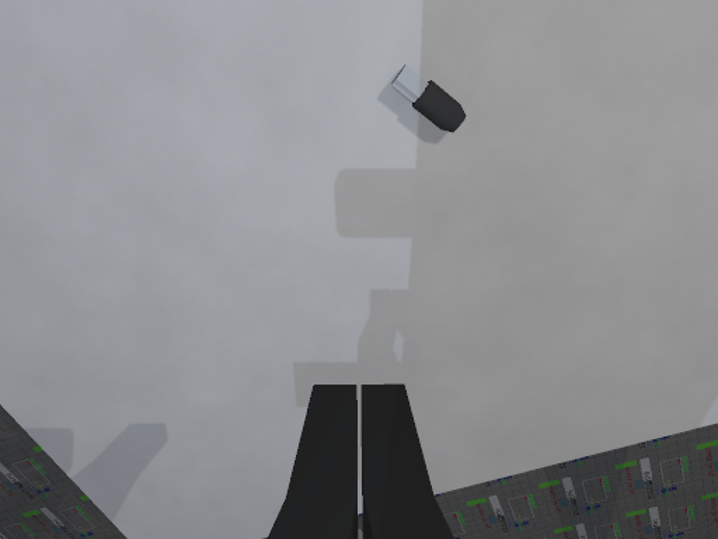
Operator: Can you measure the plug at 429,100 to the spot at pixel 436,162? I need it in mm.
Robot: 38 millimetres
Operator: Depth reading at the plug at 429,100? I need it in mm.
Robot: 233 millimetres
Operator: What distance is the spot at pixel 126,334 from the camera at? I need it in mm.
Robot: 315 millimetres
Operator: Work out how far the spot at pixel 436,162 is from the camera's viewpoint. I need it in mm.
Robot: 260 millimetres
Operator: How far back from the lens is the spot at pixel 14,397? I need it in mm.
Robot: 341 millimetres
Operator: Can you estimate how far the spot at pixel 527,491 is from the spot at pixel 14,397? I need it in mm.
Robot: 1336 millimetres
